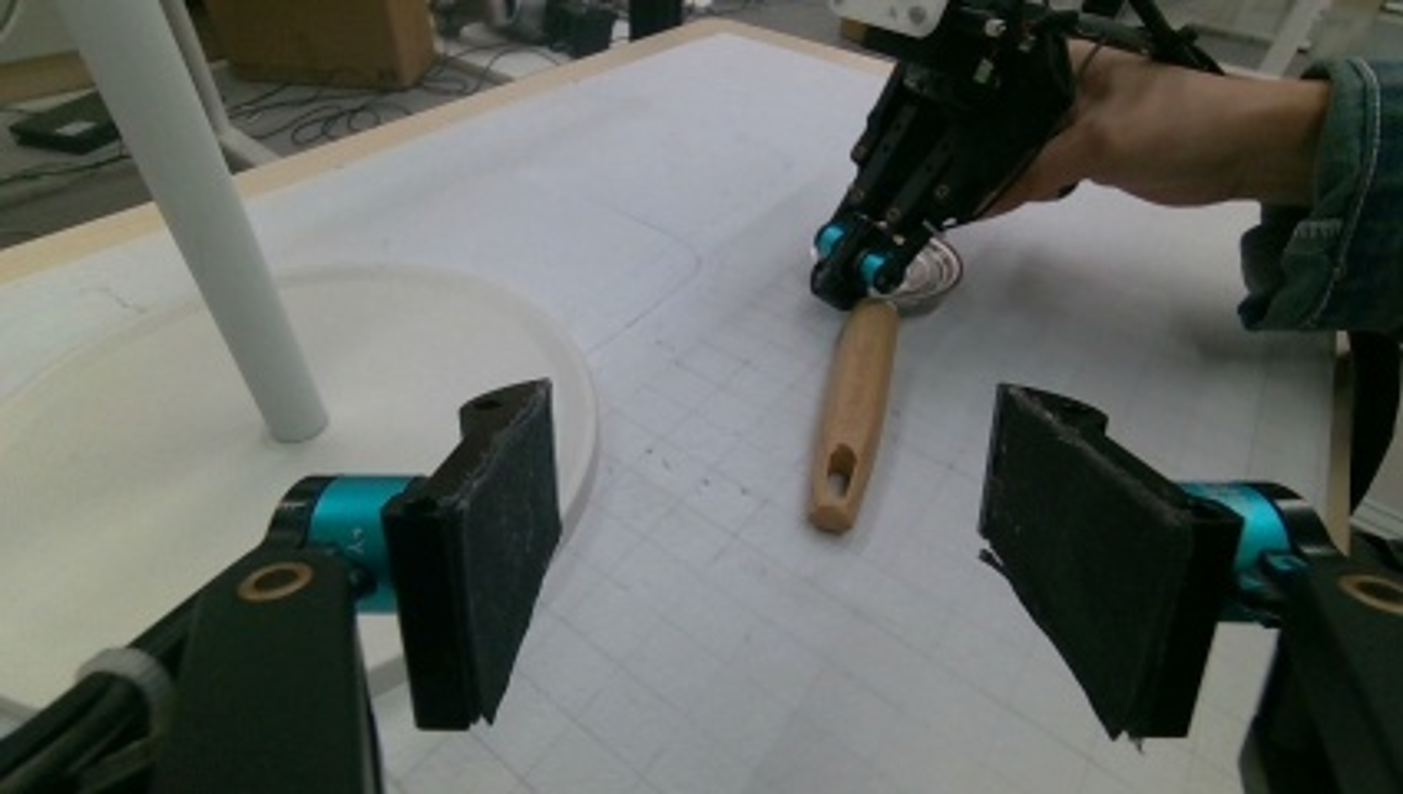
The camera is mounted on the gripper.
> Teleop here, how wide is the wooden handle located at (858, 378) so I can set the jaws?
My estimate is 2.1 cm.
